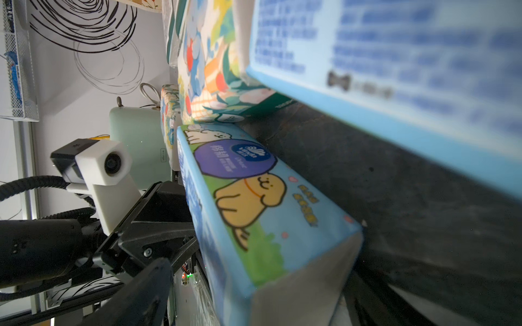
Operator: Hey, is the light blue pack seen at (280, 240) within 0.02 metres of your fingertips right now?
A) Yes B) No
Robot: B
